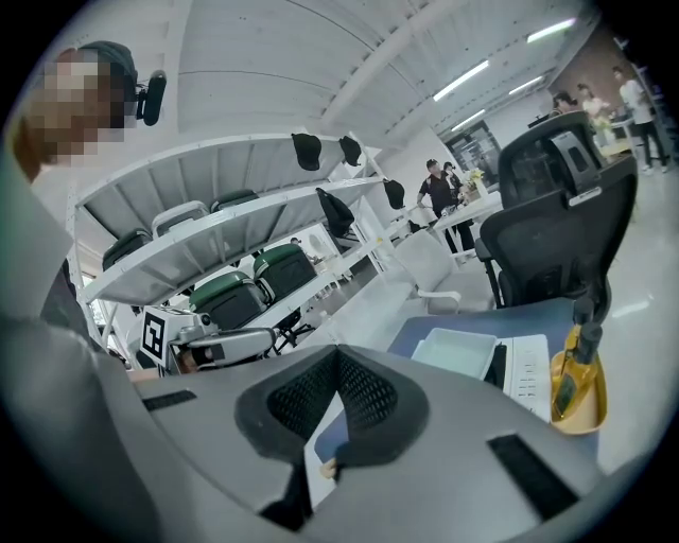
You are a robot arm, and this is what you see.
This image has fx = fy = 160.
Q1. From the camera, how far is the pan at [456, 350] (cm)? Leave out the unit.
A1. 31.0

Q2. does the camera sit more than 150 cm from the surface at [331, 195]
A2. no

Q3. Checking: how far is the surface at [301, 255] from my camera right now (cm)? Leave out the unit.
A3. 84.9

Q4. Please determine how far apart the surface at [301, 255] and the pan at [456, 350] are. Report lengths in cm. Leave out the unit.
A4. 77.4

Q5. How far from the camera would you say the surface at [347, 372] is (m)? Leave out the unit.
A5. 0.089

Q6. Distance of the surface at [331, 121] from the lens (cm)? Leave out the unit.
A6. 183.8

